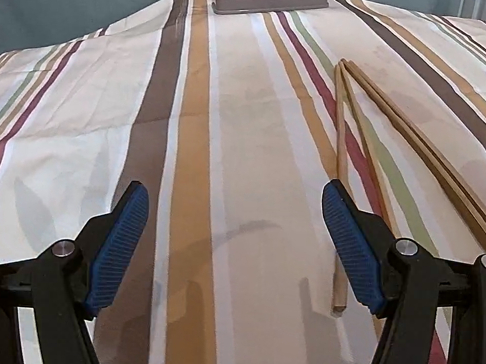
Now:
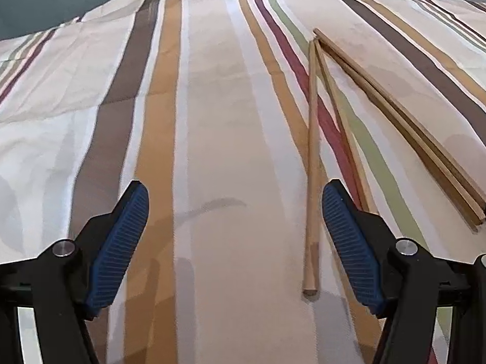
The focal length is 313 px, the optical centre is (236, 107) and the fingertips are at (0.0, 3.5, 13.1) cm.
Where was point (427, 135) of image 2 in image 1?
[444, 161]
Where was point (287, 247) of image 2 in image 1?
[317, 267]
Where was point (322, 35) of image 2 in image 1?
[347, 60]
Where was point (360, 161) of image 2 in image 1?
[385, 186]
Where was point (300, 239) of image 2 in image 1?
[330, 259]
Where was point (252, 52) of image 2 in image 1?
[280, 75]
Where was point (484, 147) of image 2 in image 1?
out of view
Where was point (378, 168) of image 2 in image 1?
[401, 194]
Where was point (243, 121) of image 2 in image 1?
[275, 146]
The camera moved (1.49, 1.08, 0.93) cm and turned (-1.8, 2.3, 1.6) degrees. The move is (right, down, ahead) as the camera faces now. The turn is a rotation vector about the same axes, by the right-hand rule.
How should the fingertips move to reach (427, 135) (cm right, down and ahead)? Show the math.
Same point in image 1: (444, 161)
Lens distortion: too large to triangulate
Depth by eye ≈ 18.8 cm
Right of the camera ≈ 13.3 cm
Down from the camera ≈ 2.0 cm
From the fingertips = (right, down, depth) - fingertips = (13.3, 2.0, 18.8) - (0.0, 3.5, 13.1) = (13.3, -1.5, 5.7) cm
Would the fingertips close on that exact spot? no
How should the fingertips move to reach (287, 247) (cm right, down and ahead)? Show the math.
Same point in image 1: (317, 267)
Lens distortion: too large to triangulate
Depth by eye ≈ 14.3 cm
Right of the camera ≈ 2.5 cm
Down from the camera ≈ 7.0 cm
From the fingertips = (right, down, depth) - fingertips = (2.5, 7.0, 14.3) - (0.0, 3.5, 13.1) = (2.5, 3.5, 1.2) cm
Would the fingertips close on that exact spot? no
